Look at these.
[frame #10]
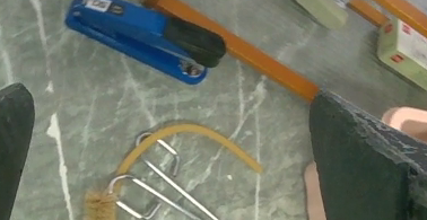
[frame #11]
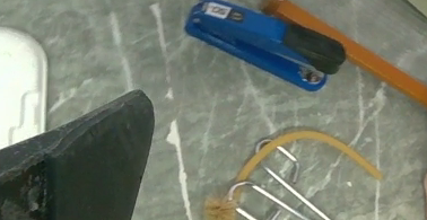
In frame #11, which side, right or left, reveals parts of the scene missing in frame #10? Left.
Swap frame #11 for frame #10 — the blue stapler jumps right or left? Left.
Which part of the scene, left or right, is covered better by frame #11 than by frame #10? Left.
